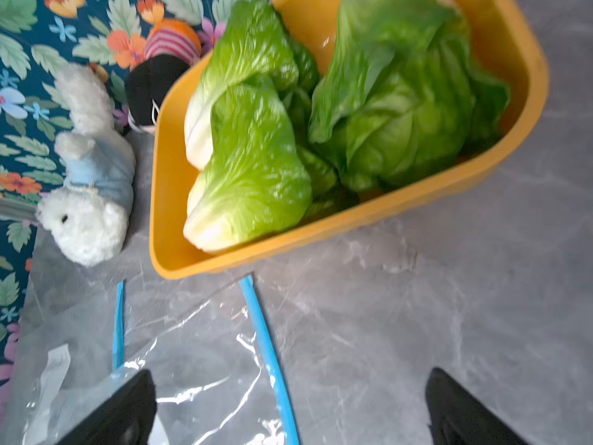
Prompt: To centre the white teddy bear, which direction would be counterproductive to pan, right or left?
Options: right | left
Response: right

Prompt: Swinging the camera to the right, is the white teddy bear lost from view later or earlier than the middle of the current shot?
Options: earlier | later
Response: earlier

